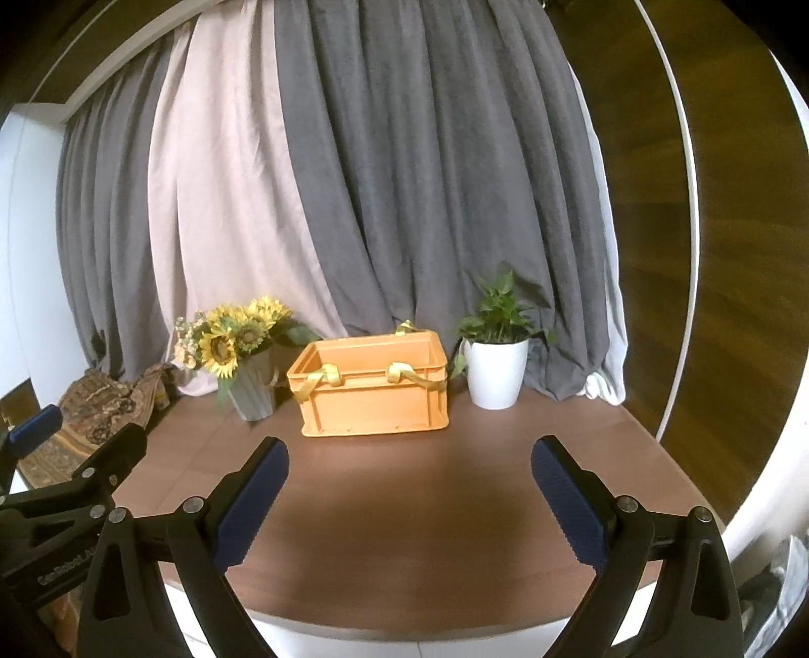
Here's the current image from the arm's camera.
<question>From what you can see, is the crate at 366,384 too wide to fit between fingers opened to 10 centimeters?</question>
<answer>yes</answer>
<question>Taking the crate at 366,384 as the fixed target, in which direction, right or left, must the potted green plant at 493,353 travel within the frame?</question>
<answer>left</answer>
